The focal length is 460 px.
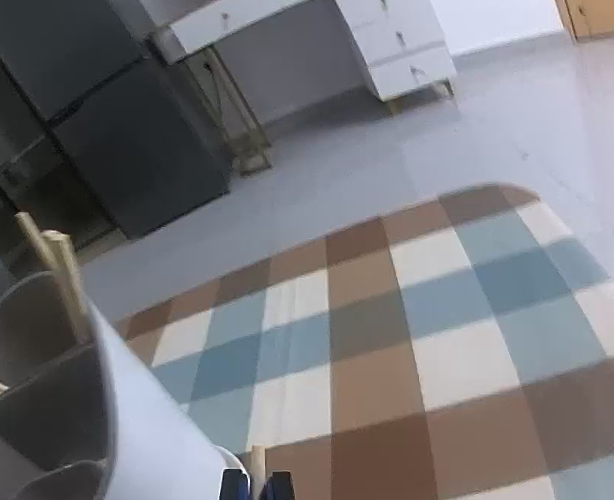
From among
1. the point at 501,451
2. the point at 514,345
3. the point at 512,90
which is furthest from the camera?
the point at 512,90

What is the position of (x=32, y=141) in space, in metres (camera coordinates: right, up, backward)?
(-1.121, 0.525, -1.688)

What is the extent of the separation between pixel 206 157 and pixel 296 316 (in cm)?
146.1

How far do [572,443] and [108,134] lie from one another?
1.772m

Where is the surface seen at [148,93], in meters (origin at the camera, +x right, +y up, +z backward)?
(-0.555, 0.602, -1.587)

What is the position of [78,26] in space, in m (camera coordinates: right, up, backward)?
(-0.774, 0.866, -1.412)

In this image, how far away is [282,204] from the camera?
151.4 centimetres

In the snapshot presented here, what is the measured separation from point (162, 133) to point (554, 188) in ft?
4.363

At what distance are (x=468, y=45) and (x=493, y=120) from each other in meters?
0.850

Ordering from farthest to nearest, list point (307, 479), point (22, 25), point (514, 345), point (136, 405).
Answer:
point (22, 25)
point (514, 345)
point (307, 479)
point (136, 405)

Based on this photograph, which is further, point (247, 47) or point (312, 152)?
point (247, 47)

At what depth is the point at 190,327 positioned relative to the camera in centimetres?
45.5

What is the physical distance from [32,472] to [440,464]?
9.30 inches

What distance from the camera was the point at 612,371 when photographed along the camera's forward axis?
23.1cm

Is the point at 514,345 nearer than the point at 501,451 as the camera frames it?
No

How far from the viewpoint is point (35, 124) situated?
1.657 m

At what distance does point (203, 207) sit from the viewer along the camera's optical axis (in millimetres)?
1844

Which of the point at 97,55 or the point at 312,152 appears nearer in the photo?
the point at 97,55

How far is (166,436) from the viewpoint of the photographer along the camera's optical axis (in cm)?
20.0

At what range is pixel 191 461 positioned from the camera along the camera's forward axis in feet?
0.693

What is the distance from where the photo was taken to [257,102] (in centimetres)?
217.1

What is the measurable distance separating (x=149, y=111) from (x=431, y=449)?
5.424ft

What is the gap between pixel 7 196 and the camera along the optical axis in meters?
1.790
